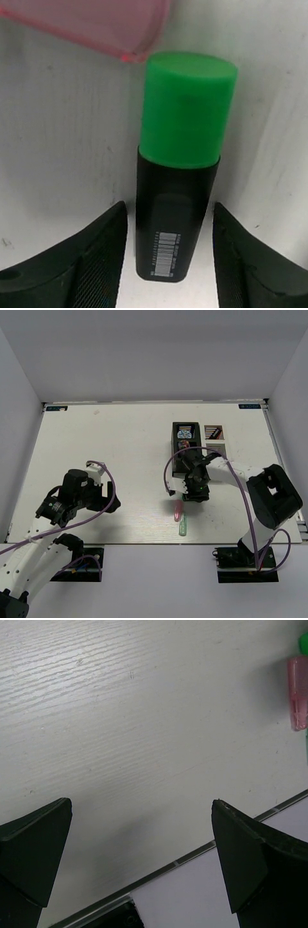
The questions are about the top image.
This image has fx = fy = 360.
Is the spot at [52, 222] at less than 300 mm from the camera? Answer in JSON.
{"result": true}
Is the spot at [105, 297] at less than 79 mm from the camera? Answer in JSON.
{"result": false}
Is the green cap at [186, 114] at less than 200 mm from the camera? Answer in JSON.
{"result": true}
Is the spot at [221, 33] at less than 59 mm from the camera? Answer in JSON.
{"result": false}
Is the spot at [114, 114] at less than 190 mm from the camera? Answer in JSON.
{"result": true}
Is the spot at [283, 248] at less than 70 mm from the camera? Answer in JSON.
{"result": false}
